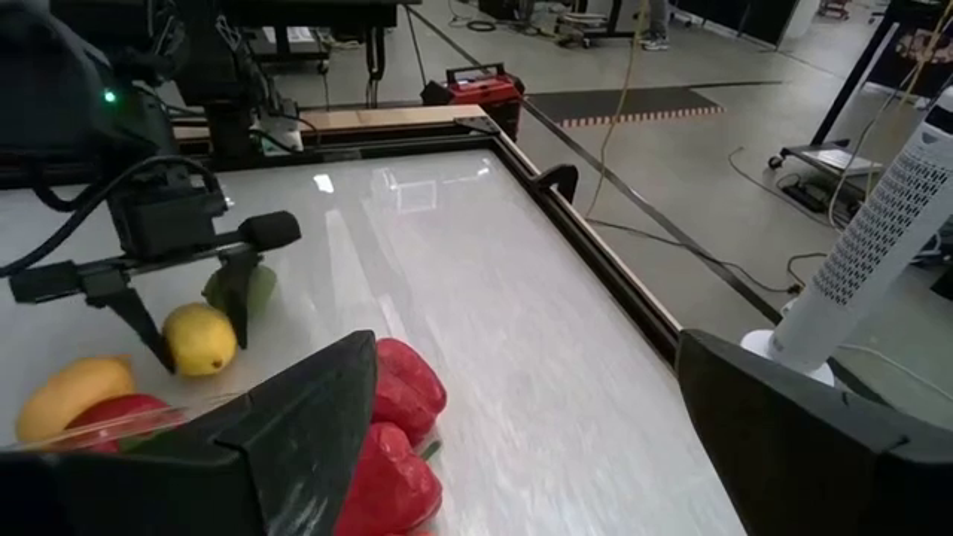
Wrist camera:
If the photo were cut along a vertical line running between the red pepper seen at [392, 501] and the yellow fruit seen at [94, 380], which piece would hold the yellow fruit seen at [94, 380], the left or right one?
a. right b. left
b
To push the yellow fruit seen at [94, 380] closer to the red pepper seen at [392, 501], which way in the camera image should the gripper shove it, right or left?
a. left b. right
b
